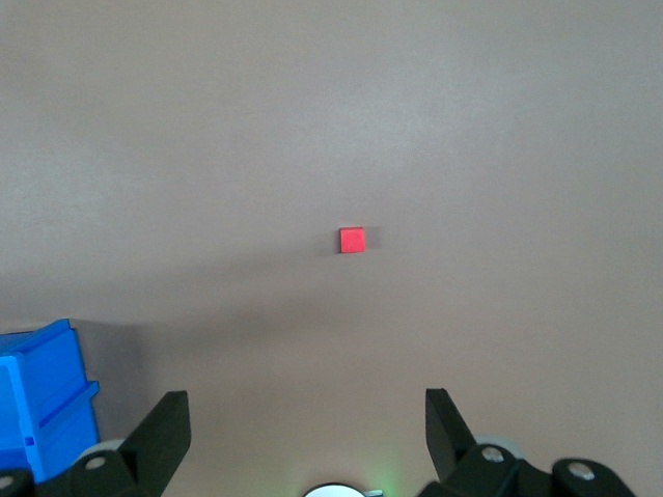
Prompt: Tell me which of pixel (520, 367) and the blue bin at (42, 397) is more distant from the lens.
Response: My answer is pixel (520, 367).

Prompt: Find the distance between the red cube at (352, 241) and the camera. Give it in centimeters.
Response: Somewhere near 62.3 cm.

Prompt: How far does the red cube at (352, 241) sit from pixel (82, 77)? Give it in centimeters.
Response: roughly 47.9 cm

Prompt: how about pixel (37, 431), is it farther than 130 cm from the camera
Response: no

Prompt: Would you say pixel (196, 360) lies more than 30 cm from where the camera is?
Response: yes

Prompt: Is it the case that pixel (220, 441) is closer to the camera than pixel (82, 77)?
Response: no

Prompt: Can you estimate how far the blue bin at (42, 397) is from pixel (11, 288)? Give it in centimeters.
Response: Looks like 21.1 cm.

Prompt: distance from camera to pixel (11, 288)? Give it in centimeters.
Response: Looks like 66.7 cm.

